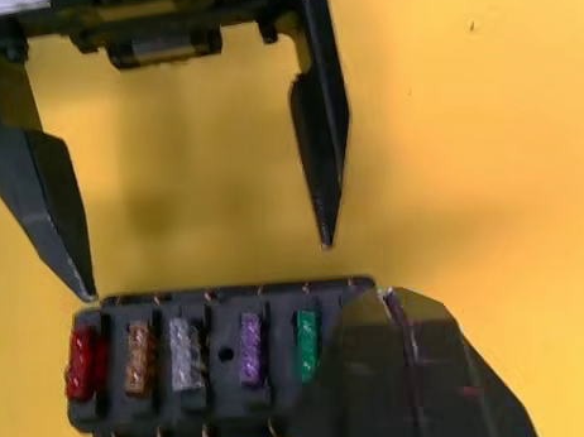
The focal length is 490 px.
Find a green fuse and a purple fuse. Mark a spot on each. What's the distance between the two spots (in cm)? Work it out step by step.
Green fuse: at (307, 318), depth ≈ 14.1 cm
Purple fuse: at (250, 360), depth ≈ 13.6 cm
Difference across the image ≈ 1.9 cm
Depth difference = 14.1 - 13.6 = 0.5 cm
Straight-line distance = √(difference across the image² + depth difference²) = √(1.9² + 0.5²) = 2.0 cm
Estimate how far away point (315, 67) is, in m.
0.148
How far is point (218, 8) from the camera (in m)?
0.147
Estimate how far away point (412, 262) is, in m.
0.177
